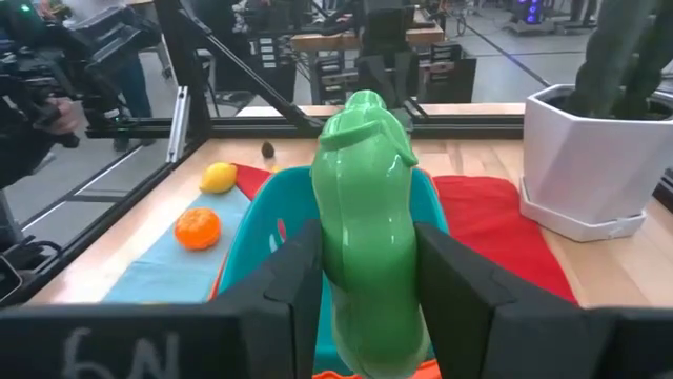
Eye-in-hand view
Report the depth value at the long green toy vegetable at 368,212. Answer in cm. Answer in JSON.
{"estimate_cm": 9.7}
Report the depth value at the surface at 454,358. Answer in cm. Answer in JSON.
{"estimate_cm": 7.4}
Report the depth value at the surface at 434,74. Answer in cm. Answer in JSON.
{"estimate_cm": 46.0}
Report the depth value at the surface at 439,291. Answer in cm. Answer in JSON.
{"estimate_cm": 8.1}
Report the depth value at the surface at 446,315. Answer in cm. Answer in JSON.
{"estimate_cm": 7.8}
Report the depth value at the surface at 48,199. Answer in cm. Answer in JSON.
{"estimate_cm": 219.9}
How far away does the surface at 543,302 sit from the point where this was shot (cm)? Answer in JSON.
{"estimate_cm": 6.2}
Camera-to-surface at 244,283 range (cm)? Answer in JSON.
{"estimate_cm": 6.8}
